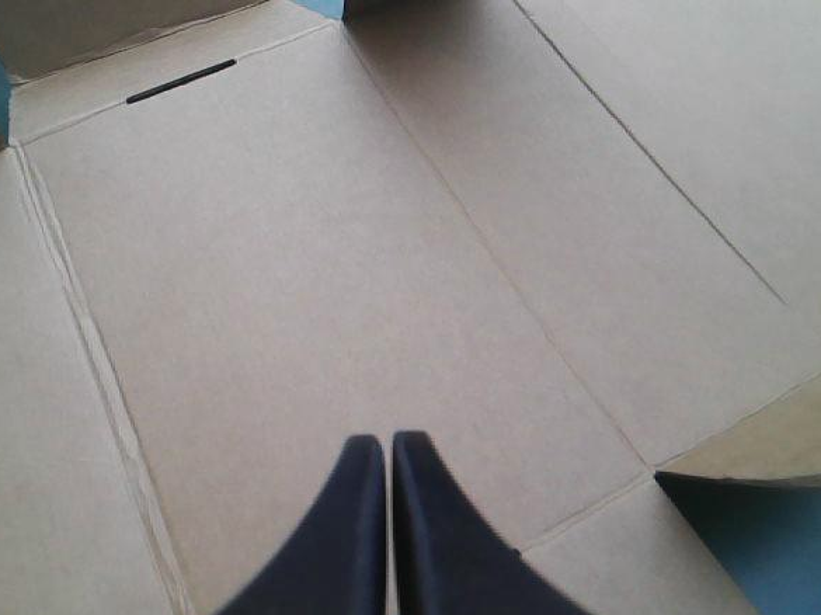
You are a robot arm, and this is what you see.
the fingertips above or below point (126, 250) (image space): Below.
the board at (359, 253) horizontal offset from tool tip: Left by 1 cm.
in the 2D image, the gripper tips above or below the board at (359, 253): Below.
